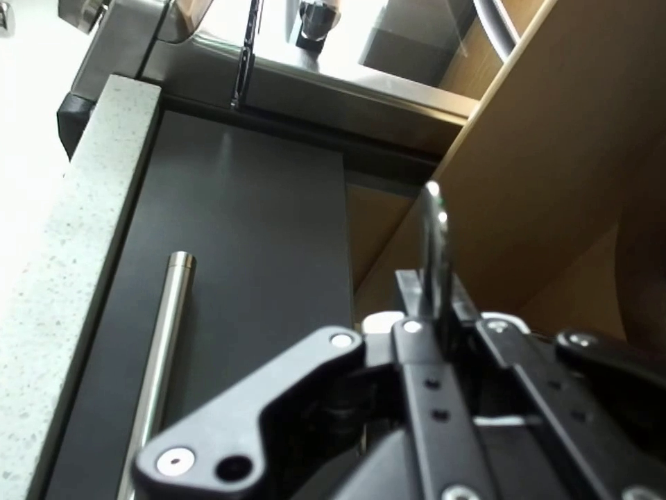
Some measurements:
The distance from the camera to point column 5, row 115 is 119 centimetres.
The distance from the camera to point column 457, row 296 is 15 centimetres.
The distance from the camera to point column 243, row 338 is 31 centimetres.
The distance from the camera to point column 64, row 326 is 26 centimetres.
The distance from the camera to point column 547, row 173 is 44 centimetres.
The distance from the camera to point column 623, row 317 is 37 centimetres.
